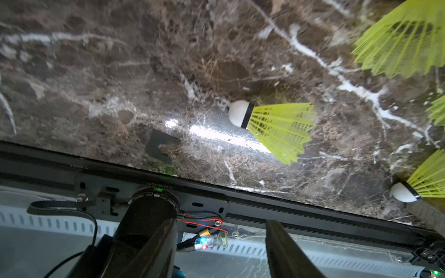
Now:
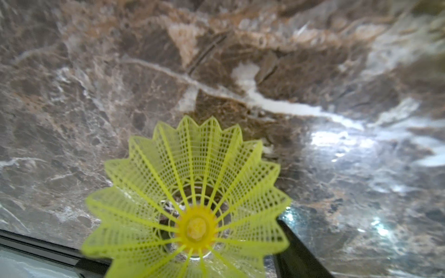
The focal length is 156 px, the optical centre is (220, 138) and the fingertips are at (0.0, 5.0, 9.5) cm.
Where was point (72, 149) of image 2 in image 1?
[166, 41]
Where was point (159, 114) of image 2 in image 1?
[247, 34]
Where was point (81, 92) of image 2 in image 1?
[204, 3]
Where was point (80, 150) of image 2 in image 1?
[174, 43]
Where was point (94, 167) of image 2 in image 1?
[176, 61]
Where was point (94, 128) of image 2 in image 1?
[198, 30]
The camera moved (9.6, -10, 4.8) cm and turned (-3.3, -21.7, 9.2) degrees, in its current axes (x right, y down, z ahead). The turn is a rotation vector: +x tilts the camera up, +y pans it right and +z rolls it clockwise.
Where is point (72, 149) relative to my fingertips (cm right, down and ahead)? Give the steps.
Match in image 1: (166, 41)
Lens distortion: small
Corrected for the turn = (166, 41) rotated by (3.3, 21.7, -9.2) degrees = (211, 41)
Shift in x = 211 - 72 = 139 px
Pixels from centre = 211 - 220 = -9 px
Depth = (focal length * move right - pixels from centre * move ahead) / shift = (156 * 9.6 - (-9) * 4.8) / 139 = (1497.6 - (-43.2)) / 139 = 1540.8 / 139 = 11.1 cm
Right of the camera = (x - centre x) * depth / focal length = (72 - 220) * 11.1 / 156 = -10.5 cm
Down from the camera = (y - centre y) * depth / focal length = (149 - 138) * 11.1 / 156 = 0.8 cm
Offset = (right, down, depth) - fingertips = (-10.5, 0.8, 11.1) - (0.0, 5.0, 9.5) = (-10.5, -4.2, 1.6) cm
Is that point where the fingertips would close? no
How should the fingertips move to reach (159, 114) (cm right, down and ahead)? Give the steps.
Match in image 1: (247, 34)
Lens distortion: small
Corrected for the turn = (247, 34) rotated by (3.3, 21.7, -9.2) degrees = (296, -4)
Shift in x = 296 - 159 = 137 px
Pixels from centre = 296 - 220 = 76 px
Depth = (focal length * move right - pixels from centre * move ahead) / shift = (156 * 9.6 - 76 * 4.8) / 137 = (1497.6 - 364.8) / 137 = 1132.8 / 137 = 8.3 cm
Right of the camera = (x - centre x) * depth / focal length = (159 - 220) * 8.3 / 156 = -3.2 cm
Down from the camera = (y - centre y) * depth / focal length = (114 - 138) * 8.3 / 156 = -1.3 cm
Offset = (right, down, depth) - fingertips = (-3.2, -1.3, 8.3) - (0.0, 5.0, 9.5) = (-3.2, -6.3, -1.2) cm
Is that point where the fingertips would close? no
